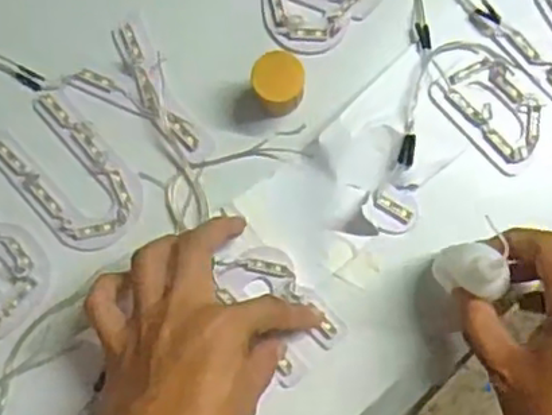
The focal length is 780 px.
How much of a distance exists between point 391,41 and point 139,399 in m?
0.284

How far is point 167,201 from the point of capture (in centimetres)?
51.9

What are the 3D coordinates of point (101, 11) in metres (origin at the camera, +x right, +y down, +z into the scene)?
(-0.118, -0.133, 0.532)

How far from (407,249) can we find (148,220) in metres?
0.171

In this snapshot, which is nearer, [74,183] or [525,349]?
[525,349]

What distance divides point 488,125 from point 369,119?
0.261 feet

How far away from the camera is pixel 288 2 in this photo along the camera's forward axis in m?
0.532

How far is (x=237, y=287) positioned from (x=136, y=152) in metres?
0.111

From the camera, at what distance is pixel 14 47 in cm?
53.2

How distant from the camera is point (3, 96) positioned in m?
0.527

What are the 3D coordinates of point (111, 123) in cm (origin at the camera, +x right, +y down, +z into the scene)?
(-11.0, -5.6, 52.4)

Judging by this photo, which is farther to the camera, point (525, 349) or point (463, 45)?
point (463, 45)

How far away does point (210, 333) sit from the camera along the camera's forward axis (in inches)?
16.52

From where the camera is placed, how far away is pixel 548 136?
51.9cm

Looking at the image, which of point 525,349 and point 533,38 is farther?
point 533,38

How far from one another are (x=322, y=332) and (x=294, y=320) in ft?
0.120

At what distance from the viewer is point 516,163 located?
0.516 m

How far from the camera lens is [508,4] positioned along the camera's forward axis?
528 millimetres

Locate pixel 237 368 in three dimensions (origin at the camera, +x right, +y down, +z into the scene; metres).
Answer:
(-0.020, 0.085, 0.420)

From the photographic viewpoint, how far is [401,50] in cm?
52.6

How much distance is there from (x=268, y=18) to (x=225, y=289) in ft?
0.608
